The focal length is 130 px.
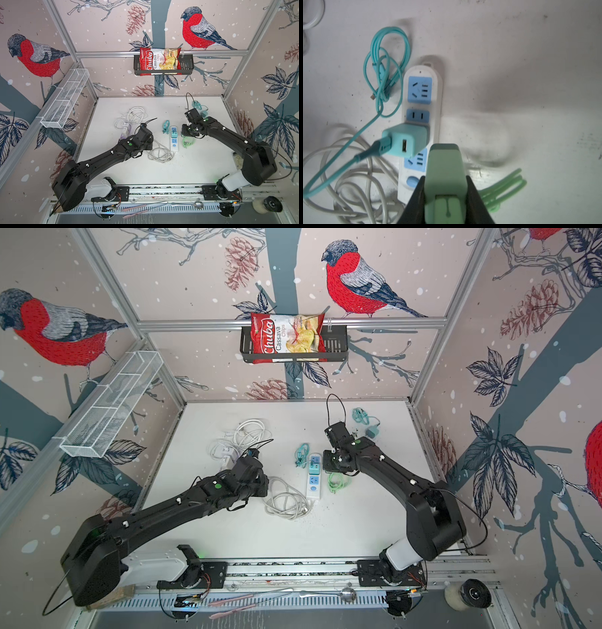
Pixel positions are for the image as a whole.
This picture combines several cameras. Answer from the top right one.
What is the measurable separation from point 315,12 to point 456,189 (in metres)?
0.357

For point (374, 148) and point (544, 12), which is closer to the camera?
point (374, 148)

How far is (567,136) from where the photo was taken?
0.172m

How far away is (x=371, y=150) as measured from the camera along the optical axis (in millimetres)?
108

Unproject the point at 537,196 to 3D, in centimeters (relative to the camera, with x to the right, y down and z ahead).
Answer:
(11.8, 11.1, 18.5)

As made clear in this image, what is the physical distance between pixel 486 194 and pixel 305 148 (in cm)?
36.0

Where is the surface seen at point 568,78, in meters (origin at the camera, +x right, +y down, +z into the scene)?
(0.145, -0.040, 0.166)

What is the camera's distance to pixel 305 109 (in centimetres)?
23.7

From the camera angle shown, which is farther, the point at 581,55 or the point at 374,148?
the point at 581,55

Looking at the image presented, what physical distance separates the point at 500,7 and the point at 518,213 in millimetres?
272

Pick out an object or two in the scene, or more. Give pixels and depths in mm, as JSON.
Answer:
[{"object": "plug", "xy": [444, 162], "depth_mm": 88}, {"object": "strip", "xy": [437, 101], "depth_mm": 168}]

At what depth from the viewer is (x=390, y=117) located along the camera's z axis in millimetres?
209

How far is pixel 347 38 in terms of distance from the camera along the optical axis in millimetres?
208

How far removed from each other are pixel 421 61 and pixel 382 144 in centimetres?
12.9

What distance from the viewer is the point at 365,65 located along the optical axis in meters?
0.192

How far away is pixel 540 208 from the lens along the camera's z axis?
7.29 inches

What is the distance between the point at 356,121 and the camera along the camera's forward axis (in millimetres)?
220

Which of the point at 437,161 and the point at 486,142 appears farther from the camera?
the point at 486,142
